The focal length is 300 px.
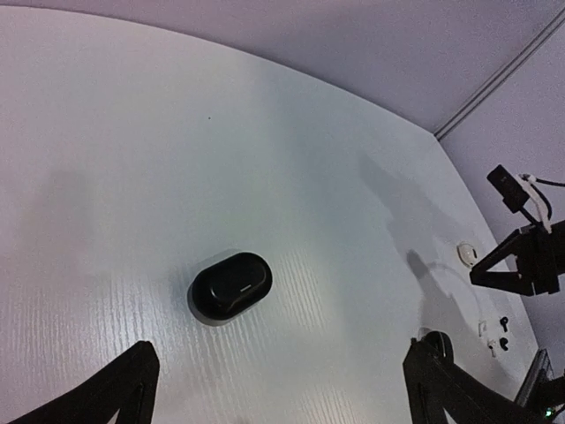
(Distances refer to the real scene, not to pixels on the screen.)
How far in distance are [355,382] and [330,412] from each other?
3.9cm

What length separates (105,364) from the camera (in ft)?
0.48

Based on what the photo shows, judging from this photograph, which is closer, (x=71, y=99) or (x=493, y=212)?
(x=71, y=99)

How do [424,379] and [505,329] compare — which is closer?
[424,379]

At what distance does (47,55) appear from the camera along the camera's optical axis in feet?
0.80

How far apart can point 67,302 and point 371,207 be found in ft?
1.18

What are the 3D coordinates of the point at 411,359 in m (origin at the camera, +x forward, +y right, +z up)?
(0.092, 0.048, -0.055)

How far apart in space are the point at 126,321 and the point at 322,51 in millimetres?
541

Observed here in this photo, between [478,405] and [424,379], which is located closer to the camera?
[478,405]

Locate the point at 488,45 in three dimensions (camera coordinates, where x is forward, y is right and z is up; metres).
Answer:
(0.573, 0.544, 0.422)

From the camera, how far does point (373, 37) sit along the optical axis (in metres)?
0.51

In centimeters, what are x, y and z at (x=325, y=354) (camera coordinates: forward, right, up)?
(23.3, 3.9, -12.5)

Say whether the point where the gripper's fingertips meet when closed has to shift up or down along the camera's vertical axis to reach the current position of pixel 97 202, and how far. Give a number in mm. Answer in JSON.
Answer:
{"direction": "up", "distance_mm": 56}

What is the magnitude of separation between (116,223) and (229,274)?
0.311 feet

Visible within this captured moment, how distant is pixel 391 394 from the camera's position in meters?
0.24

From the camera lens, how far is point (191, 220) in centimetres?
24.1

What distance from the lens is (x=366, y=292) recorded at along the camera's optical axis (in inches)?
11.80

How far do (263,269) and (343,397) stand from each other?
0.13 m

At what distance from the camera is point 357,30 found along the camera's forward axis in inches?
19.23

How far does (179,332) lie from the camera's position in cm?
18.6

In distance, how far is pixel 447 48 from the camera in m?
0.56

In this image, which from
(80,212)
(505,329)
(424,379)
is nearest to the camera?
(424,379)

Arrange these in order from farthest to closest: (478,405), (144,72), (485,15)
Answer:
1. (485,15)
2. (144,72)
3. (478,405)

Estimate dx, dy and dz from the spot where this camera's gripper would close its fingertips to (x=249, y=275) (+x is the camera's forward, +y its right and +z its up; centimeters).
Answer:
(12.3, -2.3, 0.3)

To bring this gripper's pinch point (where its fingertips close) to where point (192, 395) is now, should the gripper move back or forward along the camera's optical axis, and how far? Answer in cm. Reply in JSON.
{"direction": "forward", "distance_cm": 7.2}

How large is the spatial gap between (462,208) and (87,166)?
70.8cm

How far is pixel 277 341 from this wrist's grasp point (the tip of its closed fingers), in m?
0.14
